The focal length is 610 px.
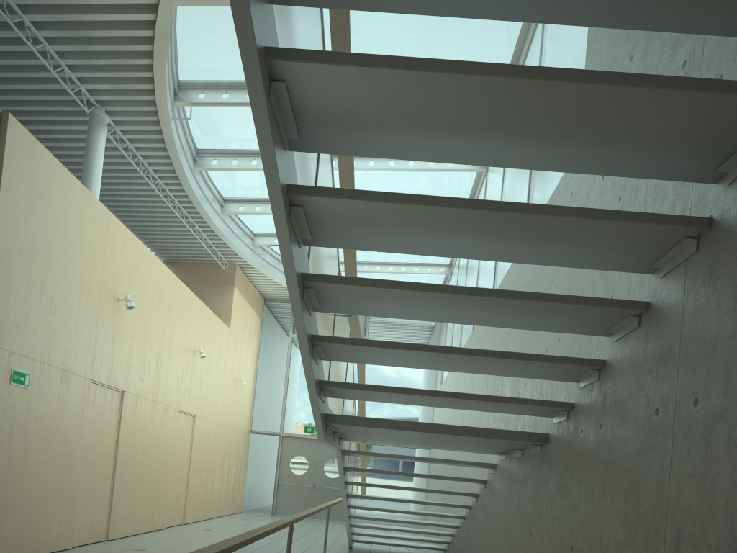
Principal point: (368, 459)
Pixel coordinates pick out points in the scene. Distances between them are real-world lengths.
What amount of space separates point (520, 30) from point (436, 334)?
9.56 metres

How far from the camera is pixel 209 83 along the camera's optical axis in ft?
24.9

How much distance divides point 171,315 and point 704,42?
8.64m

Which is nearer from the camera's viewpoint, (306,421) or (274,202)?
(274,202)

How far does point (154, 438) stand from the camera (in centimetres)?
950

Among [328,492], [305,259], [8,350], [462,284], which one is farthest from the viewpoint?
[328,492]

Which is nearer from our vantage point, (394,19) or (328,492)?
(394,19)

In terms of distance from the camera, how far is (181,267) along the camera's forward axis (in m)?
13.3

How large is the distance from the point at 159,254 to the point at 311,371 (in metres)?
10.9

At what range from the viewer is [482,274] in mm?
8665

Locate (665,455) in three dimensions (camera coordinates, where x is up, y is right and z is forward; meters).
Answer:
(0.02, 1.14, 2.35)

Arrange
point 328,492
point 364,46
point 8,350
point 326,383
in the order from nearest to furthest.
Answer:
point 326,383 → point 8,350 → point 364,46 → point 328,492

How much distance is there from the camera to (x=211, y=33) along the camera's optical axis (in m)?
6.71

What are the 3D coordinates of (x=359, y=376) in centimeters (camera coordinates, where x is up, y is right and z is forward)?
(86, -9, 638)

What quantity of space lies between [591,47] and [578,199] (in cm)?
99

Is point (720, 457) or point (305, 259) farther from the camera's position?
point (305, 259)

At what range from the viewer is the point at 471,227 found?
7.68 ft

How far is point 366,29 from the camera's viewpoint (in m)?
6.60

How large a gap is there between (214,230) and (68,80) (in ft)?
14.8

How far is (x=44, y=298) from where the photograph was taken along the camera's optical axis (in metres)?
6.23

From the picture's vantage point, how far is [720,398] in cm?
200

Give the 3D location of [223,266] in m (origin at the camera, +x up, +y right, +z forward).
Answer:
(4.17, -3.14, 13.23)

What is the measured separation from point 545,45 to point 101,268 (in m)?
5.36
